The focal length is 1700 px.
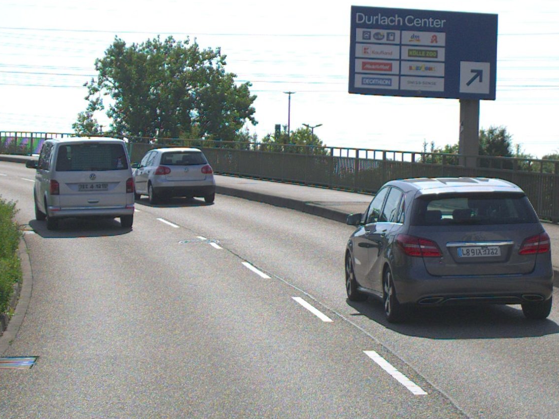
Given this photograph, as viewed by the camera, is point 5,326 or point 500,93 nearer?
point 5,326

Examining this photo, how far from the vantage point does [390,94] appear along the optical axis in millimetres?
39102

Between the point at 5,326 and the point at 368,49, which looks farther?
the point at 368,49

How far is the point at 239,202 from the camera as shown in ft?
148

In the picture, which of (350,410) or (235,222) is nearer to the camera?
(350,410)

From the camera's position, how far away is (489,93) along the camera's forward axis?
3958 cm

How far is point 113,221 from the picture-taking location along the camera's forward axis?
3533 cm

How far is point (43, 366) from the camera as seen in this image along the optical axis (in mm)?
14742

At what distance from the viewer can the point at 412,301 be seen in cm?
1731

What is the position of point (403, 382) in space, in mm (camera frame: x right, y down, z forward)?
(999, 1378, 13637)

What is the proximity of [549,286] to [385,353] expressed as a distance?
2.27m

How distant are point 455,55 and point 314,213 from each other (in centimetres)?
490

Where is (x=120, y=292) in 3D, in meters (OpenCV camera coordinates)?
(-2.12, 1.10, 22.52)

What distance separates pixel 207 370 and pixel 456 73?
2591 cm

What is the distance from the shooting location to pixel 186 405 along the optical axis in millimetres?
12121

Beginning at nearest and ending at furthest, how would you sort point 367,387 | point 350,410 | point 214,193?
point 350,410
point 367,387
point 214,193

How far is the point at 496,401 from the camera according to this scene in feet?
41.1

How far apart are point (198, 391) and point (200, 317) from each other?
248 inches

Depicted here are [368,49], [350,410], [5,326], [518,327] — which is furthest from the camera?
[368,49]

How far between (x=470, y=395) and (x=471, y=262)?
14.1 ft

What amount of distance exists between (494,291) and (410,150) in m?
27.0

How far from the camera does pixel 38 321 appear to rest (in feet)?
62.5

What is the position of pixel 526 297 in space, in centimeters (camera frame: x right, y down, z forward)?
(248, 88, 1707)
